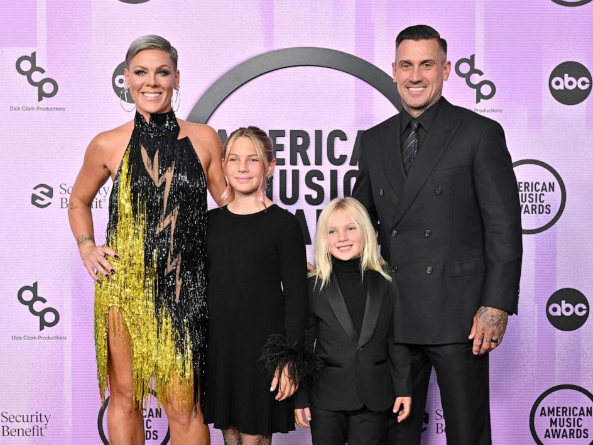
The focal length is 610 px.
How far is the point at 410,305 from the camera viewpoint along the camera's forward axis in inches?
79.5

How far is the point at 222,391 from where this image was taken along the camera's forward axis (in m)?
1.98

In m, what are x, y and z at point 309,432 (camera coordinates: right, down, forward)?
(0.06, 1.01, 2.94)

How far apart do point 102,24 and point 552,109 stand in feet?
7.10

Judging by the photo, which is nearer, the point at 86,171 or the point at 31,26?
the point at 86,171

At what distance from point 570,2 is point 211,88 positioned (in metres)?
1.76

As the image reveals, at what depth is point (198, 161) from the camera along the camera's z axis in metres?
2.05

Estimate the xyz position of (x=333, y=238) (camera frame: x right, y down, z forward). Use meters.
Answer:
(0.12, 0.05, 2.07)

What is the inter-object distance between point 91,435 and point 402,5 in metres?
2.53

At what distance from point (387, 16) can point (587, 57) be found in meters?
0.98

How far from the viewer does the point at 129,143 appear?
2.03 m

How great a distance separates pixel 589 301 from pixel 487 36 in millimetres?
1354

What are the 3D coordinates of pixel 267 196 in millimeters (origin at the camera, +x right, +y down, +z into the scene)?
(-134, -123, 2878)

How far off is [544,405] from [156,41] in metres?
2.40

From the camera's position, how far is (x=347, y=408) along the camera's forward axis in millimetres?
1965

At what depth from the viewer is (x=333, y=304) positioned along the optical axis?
2.01m

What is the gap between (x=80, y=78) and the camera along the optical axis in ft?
9.45

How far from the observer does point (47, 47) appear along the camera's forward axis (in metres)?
2.87

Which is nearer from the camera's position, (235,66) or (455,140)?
(455,140)

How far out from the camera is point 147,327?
78.4 inches
